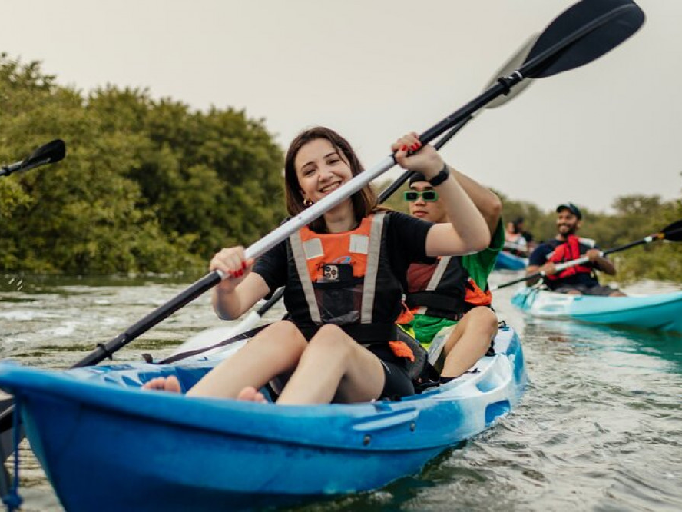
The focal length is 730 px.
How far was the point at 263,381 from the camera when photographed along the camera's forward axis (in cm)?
204

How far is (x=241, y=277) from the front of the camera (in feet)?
7.32

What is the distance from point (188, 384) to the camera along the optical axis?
8.13ft

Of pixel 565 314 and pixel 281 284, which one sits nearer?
pixel 281 284

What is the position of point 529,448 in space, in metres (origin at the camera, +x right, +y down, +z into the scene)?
(0.68, 0.70, 2.66)

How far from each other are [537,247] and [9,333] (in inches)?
202

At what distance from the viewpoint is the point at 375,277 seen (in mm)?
2296

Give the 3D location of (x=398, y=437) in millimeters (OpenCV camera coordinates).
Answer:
(157, 497, 2013)

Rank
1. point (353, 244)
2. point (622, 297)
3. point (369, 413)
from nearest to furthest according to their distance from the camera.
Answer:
point (369, 413)
point (353, 244)
point (622, 297)

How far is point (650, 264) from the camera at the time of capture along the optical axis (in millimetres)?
18584

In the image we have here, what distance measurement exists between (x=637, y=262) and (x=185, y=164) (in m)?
13.7

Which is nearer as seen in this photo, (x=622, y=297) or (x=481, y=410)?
(x=481, y=410)

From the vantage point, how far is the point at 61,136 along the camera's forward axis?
47.4ft

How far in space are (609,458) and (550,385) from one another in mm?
1389

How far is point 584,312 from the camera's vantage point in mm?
7152

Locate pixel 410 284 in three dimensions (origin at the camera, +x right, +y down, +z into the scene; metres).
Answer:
(0.34, 0.14, 3.57)

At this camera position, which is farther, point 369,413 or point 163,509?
point 369,413

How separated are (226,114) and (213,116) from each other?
579mm

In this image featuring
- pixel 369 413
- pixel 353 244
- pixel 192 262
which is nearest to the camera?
pixel 369 413

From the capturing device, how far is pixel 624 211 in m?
50.9

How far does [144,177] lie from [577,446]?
65.8 ft

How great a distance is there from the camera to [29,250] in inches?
514

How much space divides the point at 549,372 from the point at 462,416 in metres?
2.14
